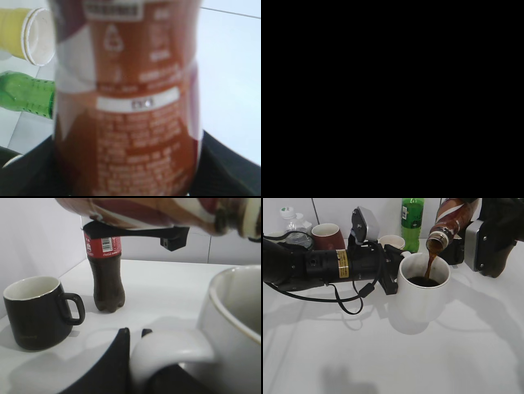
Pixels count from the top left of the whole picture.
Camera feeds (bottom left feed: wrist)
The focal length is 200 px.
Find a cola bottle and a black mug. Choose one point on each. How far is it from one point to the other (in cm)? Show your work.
Cola bottle: at (105, 271), depth: about 34.9 cm
Black mug: at (37, 310), depth: about 28.1 cm
Gap in the image plane: about 10.4 cm
Depth gap = 34.9 - 28.1 = 6.8 cm
Straight-line distance = sqrt(gap in the image plane^2 + depth gap^2) = sqrt(10.4^2 + 6.8^2) = 12.4 cm
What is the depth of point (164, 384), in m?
0.066
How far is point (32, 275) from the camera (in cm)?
45.5
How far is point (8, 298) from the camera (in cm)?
27.6
